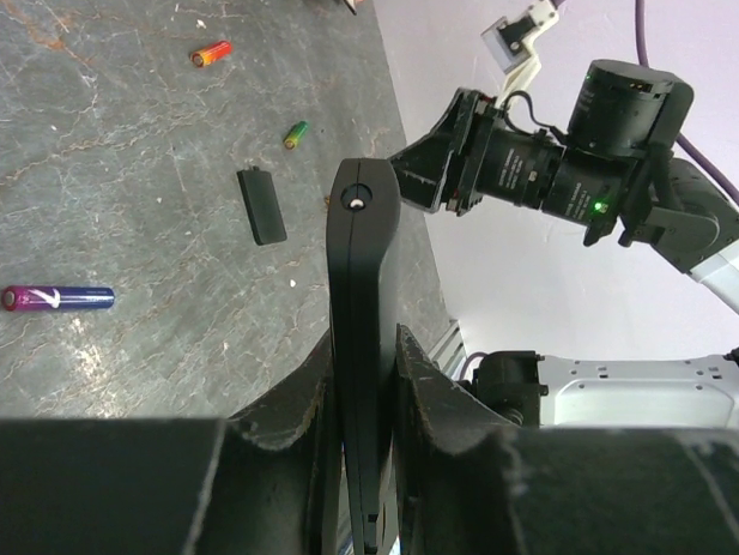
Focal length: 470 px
Depth of point (570, 193) from the viewer?
A) 637 mm
B) 1979 mm
C) 1122 mm
D) 361 mm
Answer:
D
Who's farther from the camera here, point (450, 408) or point (259, 384)?
A) point (450, 408)
B) point (259, 384)
Answer:
B
Can you estimate how far point (137, 138) is from point (570, 193)?
A) 604 mm
B) 303 mm
C) 215 mm
D) 428 mm
Answer:
B
